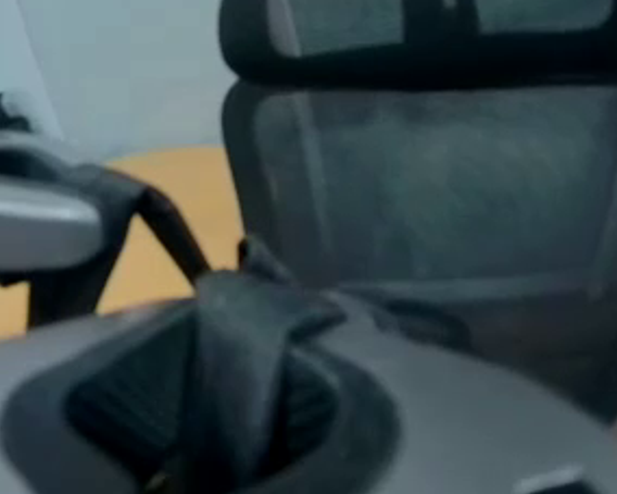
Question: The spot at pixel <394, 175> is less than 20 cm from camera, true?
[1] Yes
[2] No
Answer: [2]

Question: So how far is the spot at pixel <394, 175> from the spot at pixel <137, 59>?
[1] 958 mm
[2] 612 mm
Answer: [1]

